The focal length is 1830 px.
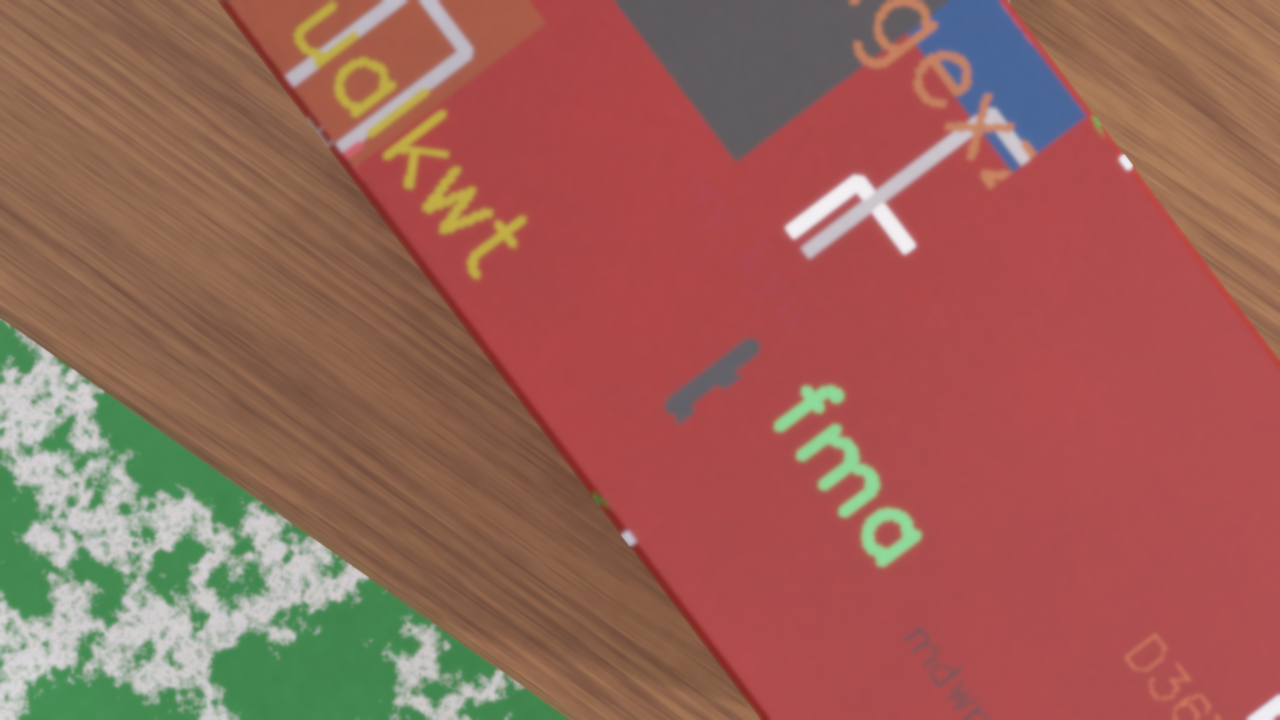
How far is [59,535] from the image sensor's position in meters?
1.011

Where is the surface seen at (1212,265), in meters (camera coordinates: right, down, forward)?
(0.118, -0.019, 0.377)

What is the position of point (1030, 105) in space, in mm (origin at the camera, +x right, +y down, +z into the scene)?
(37, -24, 172)

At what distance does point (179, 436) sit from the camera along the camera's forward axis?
14.84 inches

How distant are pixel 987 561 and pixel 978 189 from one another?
3.5 centimetres

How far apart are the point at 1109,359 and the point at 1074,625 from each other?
0.083 feet

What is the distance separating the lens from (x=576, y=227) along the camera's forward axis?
0.172 m

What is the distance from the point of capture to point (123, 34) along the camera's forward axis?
0.377m

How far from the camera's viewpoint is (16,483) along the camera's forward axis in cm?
101.1

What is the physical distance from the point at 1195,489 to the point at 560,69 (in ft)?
0.235

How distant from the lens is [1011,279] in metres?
0.172

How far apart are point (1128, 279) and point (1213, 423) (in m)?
0.016

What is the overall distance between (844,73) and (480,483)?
21.8 centimetres

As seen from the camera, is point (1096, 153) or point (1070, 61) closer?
point (1096, 153)

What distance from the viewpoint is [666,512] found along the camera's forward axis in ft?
0.565

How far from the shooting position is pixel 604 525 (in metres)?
0.377

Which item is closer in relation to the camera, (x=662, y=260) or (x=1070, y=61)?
(x=662, y=260)

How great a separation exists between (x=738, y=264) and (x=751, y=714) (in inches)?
8.70

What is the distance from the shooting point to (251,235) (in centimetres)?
37.7

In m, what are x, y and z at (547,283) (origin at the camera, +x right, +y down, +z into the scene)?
(-0.009, -0.007, 0.172)
